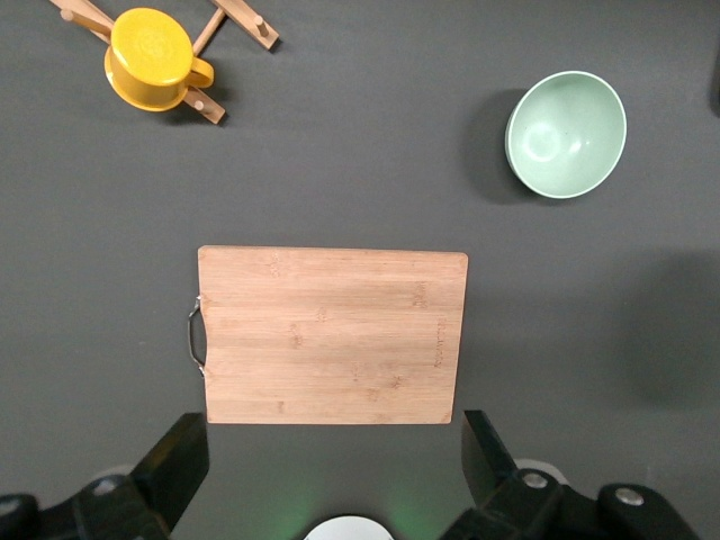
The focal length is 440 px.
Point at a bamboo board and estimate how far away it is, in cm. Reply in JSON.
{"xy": [331, 335], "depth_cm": 55.9}
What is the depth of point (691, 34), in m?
0.51
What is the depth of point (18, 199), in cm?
50.4
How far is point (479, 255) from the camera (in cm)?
55.9
